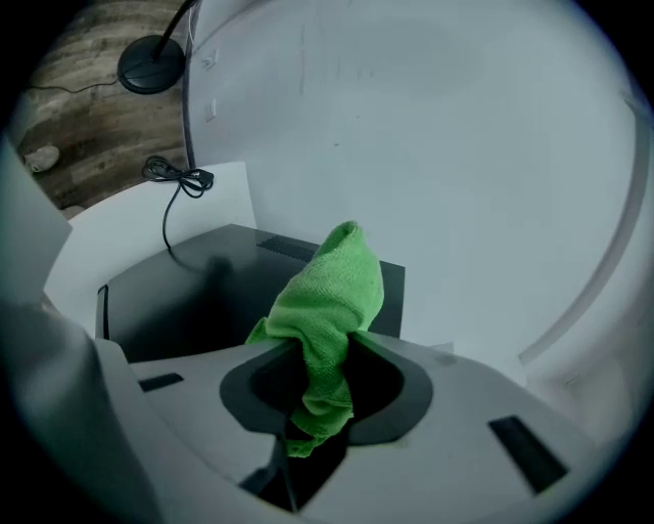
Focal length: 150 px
I'm trying to tell which is farther from the camera, point (451, 278) or point (389, 350). -> Point (451, 278)
Which is nearer in depth, point (309, 288) or point (351, 115)? -> Point (309, 288)
What's the camera depth reading for point (190, 260)? -> Approximately 23.0 centimetres
Quick one: depth of point (445, 180)? -> Approximately 30.7 centimetres
